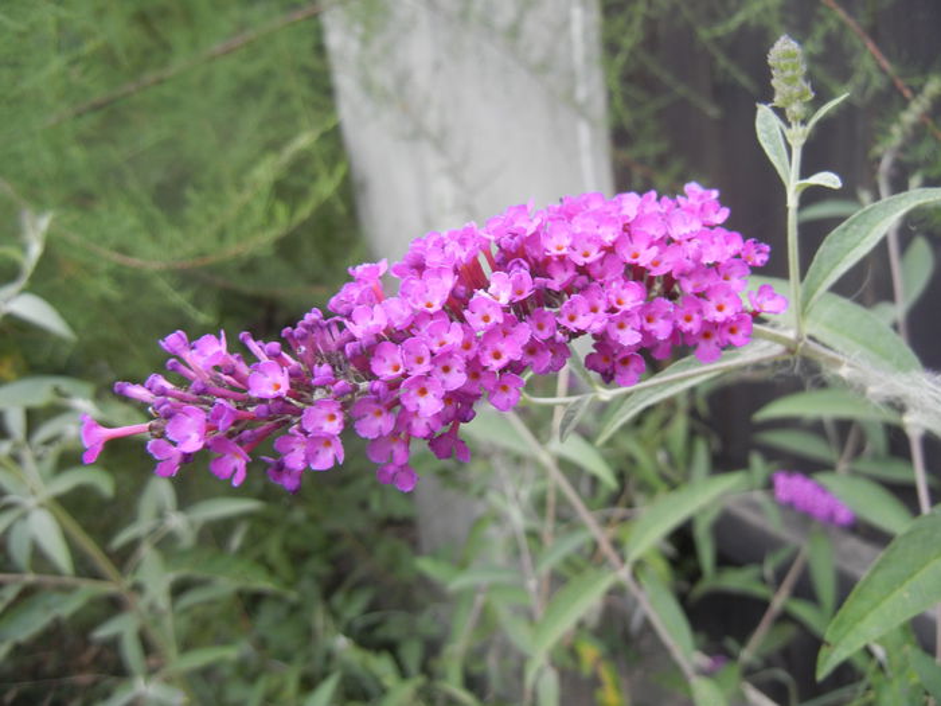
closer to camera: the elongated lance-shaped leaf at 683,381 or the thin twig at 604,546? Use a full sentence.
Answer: In this photo, of the elongated lance-shaped leaf at 683,381 and the thin twig at 604,546, the one closer to the camera is the elongated lance-shaped leaf.
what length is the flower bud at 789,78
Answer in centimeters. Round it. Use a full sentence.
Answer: The span of the flower bud at 789,78 along its longest direction is 2 centimeters.
